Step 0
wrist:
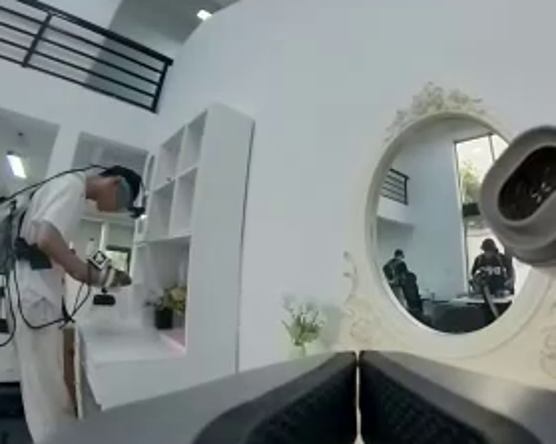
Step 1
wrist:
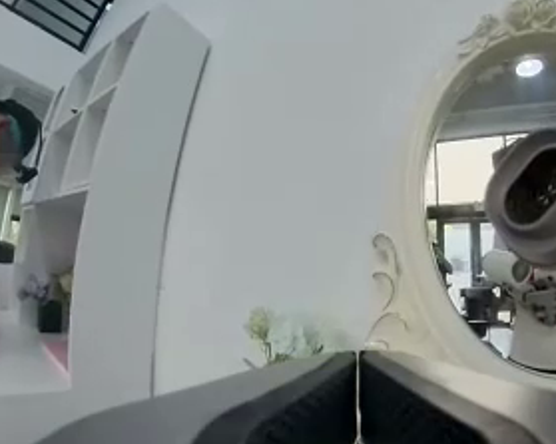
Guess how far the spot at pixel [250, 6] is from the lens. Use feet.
3.1 feet
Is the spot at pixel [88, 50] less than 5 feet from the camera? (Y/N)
N
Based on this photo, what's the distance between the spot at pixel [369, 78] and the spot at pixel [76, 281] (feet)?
2.7 feet
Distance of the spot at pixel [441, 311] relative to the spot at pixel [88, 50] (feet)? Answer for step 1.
11.5 feet
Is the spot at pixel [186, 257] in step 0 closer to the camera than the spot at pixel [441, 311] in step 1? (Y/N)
N
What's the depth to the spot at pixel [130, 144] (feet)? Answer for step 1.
2.7 feet
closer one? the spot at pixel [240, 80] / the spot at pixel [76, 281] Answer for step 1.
The spot at pixel [76, 281]
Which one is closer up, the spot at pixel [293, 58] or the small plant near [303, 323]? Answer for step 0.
The small plant near [303, 323]
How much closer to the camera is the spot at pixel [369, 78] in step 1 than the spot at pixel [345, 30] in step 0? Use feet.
1.7 feet
